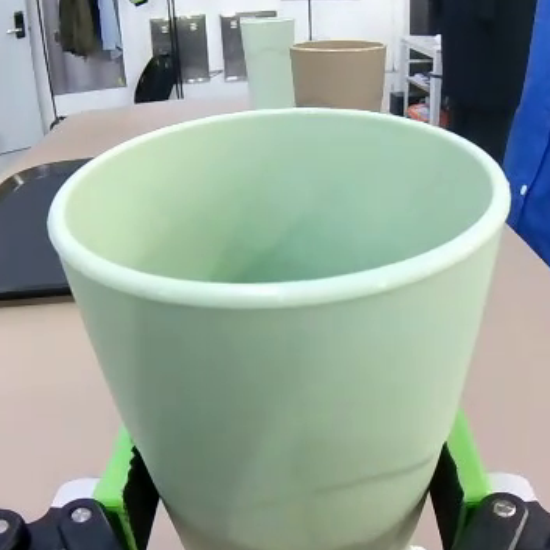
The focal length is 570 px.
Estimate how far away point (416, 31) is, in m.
4.005
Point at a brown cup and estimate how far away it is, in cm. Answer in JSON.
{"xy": [337, 72], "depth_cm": 44.5}
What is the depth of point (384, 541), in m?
0.106
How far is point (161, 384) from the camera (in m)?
0.078
